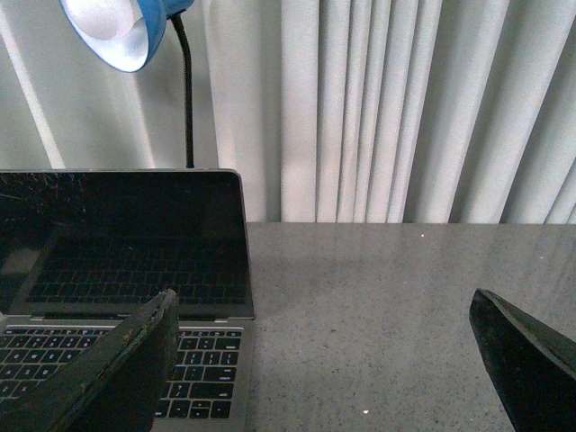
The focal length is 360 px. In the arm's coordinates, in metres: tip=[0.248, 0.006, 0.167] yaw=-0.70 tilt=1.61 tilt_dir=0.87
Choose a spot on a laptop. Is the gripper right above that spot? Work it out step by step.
Laptop: pixel (109, 270)
Spot straight below the gripper: below the image
Error right in the image: about -0.206 m
Error up in the image: about 0.235 m
Image right, in the arm's axes = (cos(yaw), sin(yaw)) = (cos(-0.70), sin(-0.70)) = (0.765, -0.644)
Image up, in the arm's axes = (-sin(yaw), cos(yaw)) = (0.644, 0.765)
Move = error right * image right + error up * image up = -0.206 * (0.765, -0.644) + 0.235 * (0.644, 0.765) = (-0.006, 0.312) m
Goal = tip + move = (0.248, 0.006) + (-0.006, 0.312) = (0.242, 0.318) m
Length of the move = sqrt((-0.006)^2 + 0.312^2) = 0.312 m
Lined up (within 0.02 m)? 0.312 >= 0.02, so no
